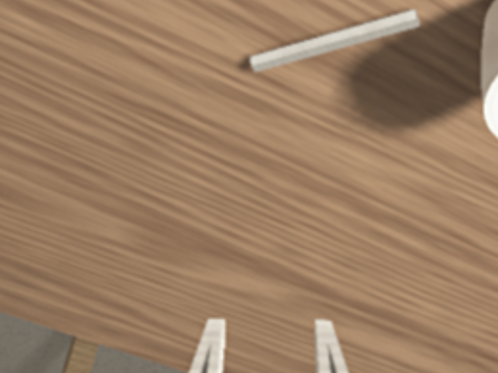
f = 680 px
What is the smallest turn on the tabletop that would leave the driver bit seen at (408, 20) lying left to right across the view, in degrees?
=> 24
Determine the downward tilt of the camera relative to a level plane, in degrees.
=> 41
